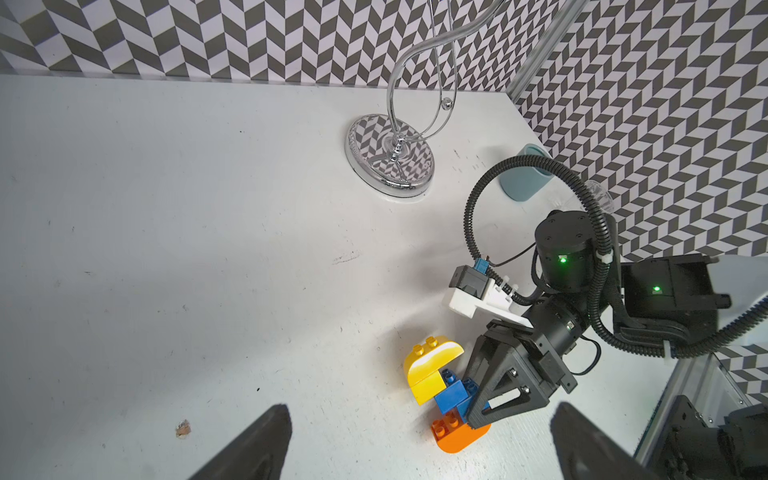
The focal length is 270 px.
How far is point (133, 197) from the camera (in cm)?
27.6
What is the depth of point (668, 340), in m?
0.24
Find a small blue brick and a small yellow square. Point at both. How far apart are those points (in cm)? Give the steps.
Small blue brick: pixel (452, 395), depth ~ 26.7 cm
Small yellow square: pixel (430, 385), depth ~ 26.6 cm
Difference across the image ~ 2.3 cm
Depth difference = 26.7 - 26.6 = 0.1 cm
Straight-line distance = sqrt(difference across the image**2 + depth difference**2) = sqrt(2.3**2 + 0.1**2) = 2.3 cm
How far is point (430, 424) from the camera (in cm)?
29.3
